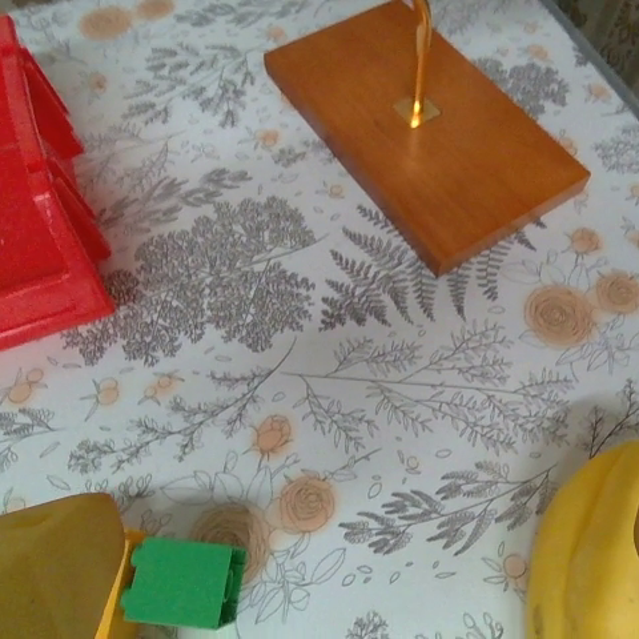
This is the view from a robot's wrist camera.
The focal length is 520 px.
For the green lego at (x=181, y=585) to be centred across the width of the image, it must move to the right.
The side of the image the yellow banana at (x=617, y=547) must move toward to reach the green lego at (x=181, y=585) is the left.
